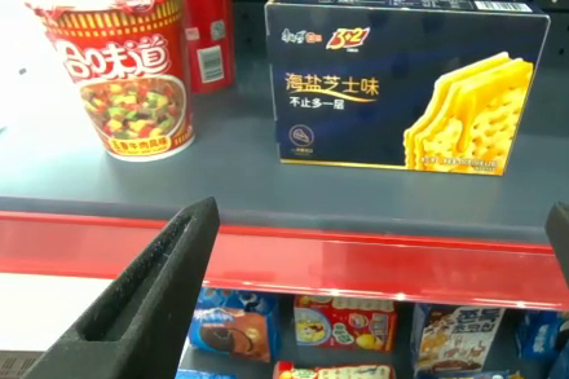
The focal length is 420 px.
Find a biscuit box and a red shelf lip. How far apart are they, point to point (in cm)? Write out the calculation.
Biscuit box: pixel (402, 73), depth ≈ 24.3 cm
Red shelf lip: pixel (424, 269), depth ≈ 23.9 cm
Offset across the image ≈ 11.3 cm
Depth offset = 24.3 - 23.9 = 0.4 cm
Distance = √(offset across the image² + depth offset²) = √(11.3² + 0.4²) = 11.3 cm
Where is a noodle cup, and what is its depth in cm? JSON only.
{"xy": [114, 38], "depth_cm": 23.5}
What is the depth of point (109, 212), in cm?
25.4
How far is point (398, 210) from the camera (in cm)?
24.7
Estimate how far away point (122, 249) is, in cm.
25.5
